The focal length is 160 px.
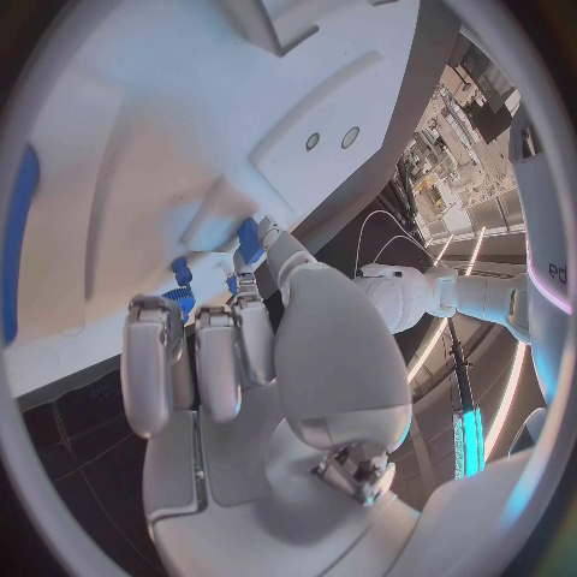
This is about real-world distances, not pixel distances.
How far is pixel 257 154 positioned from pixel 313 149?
0.05 meters

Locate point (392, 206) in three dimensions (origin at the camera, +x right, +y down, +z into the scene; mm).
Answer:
(468, -279, 570)

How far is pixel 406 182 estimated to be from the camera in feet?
1.60

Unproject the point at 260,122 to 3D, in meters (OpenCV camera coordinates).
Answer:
(-0.013, -0.074, 0.072)

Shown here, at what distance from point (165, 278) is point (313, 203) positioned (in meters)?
0.19

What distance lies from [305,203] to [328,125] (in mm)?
99

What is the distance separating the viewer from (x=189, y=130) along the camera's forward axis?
52mm

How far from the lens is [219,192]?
0.09 m

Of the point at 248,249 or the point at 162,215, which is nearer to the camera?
the point at 162,215

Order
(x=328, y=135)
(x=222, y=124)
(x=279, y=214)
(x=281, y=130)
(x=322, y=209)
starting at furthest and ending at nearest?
(x=322, y=209) → (x=279, y=214) → (x=328, y=135) → (x=281, y=130) → (x=222, y=124)

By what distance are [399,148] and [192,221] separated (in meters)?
0.40

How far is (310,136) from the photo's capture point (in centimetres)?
9.5

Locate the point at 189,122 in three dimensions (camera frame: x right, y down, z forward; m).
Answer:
(-0.041, -0.057, 0.049)

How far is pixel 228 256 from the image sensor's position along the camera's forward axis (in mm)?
178

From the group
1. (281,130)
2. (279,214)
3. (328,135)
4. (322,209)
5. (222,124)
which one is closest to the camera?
(222,124)

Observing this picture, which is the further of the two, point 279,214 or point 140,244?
point 279,214

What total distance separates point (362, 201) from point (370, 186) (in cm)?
7.4

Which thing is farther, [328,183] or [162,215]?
[328,183]

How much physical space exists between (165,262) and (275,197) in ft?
0.35

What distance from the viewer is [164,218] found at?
3.07 inches

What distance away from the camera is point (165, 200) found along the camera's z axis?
0.229 feet

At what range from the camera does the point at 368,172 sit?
25.5 centimetres

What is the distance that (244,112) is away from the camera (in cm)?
6.2
